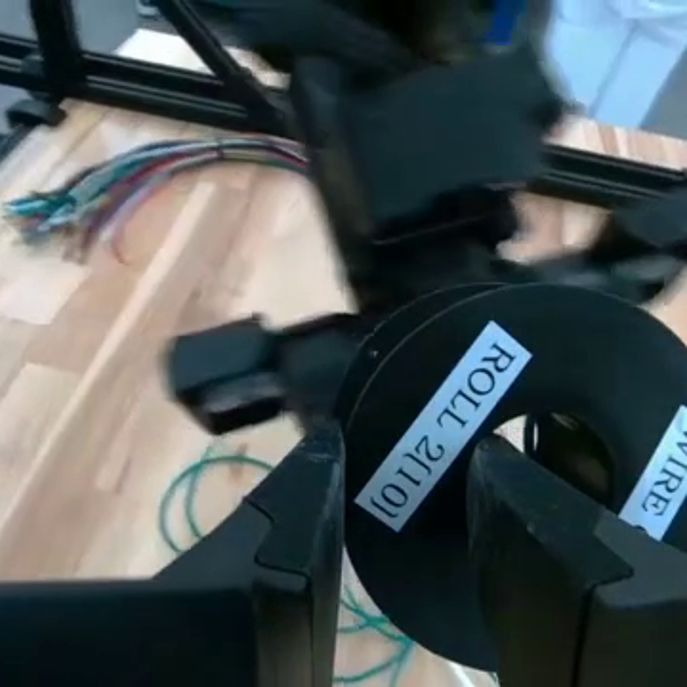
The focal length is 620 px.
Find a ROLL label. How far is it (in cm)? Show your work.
Pixel: (422, 457)
Edges: (376, 516), (511, 338)
Size in pixels = √((511 - 376)² + (516 - 338)²) = 223 px
Physical size ≈ 3.8 cm
Distance = focal length · physical size / size in pixels = 620 · 3.8 / 223 = 10.6 cm
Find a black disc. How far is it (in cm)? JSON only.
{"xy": [613, 373], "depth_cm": 10.9}
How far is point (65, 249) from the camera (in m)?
0.52
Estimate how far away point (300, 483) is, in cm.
7.9
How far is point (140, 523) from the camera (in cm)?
38.0
